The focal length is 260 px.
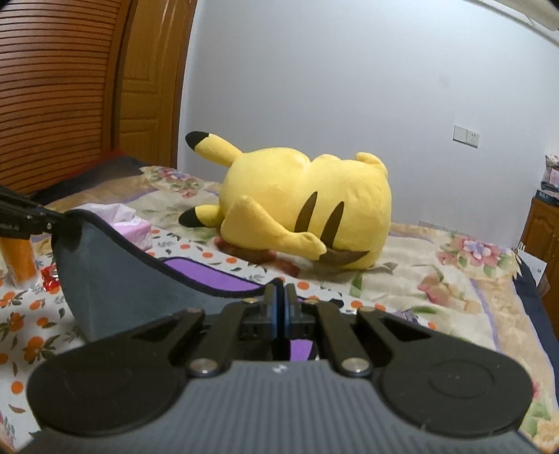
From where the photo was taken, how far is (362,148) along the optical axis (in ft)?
4.675

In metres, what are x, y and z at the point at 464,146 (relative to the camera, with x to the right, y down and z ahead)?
(1.068, -0.484, 1.172)

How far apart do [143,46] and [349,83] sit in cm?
136.1

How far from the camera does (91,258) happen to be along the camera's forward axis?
19.7 cm

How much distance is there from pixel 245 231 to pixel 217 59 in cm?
168.4

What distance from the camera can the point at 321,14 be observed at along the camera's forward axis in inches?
47.38

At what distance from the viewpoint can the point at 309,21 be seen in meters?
1.249

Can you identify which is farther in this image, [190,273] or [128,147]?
[128,147]

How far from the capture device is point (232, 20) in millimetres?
1399

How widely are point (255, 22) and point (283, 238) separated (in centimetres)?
170.6

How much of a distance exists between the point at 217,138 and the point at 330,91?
43.19 inches

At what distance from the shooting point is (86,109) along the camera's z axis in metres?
0.662

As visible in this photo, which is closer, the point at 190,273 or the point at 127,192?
the point at 190,273

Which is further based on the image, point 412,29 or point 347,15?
point 347,15

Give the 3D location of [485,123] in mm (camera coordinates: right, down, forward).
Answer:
(1203, -626, 1065)

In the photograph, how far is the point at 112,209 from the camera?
39.3 cm

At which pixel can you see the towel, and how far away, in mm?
(115, 290), 197 mm

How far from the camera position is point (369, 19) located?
3.660 ft
